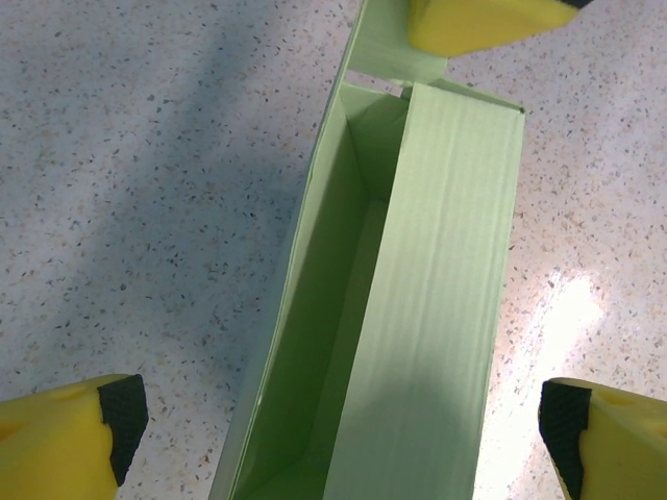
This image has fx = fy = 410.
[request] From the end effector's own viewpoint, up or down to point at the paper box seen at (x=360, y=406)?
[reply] Down
